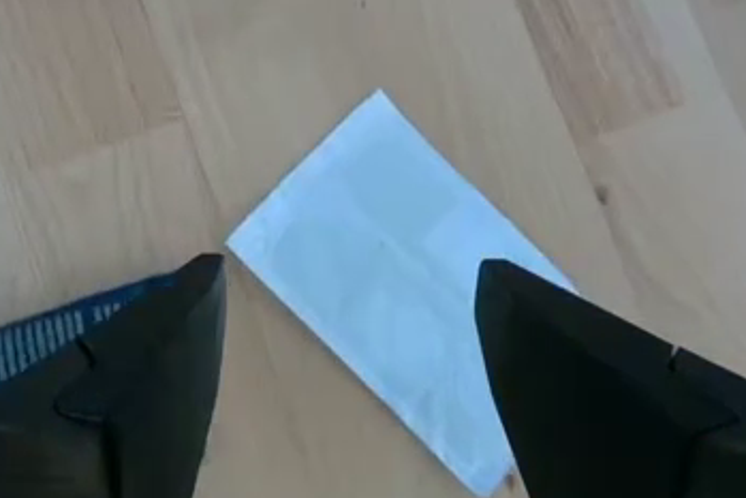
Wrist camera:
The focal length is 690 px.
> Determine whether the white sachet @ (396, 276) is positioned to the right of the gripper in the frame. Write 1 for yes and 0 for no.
1
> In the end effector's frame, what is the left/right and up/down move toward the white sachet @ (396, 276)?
It's 0.02 m right and 0.03 m down in the gripper's frame.
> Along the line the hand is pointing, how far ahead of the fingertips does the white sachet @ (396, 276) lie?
0.06 m ahead.
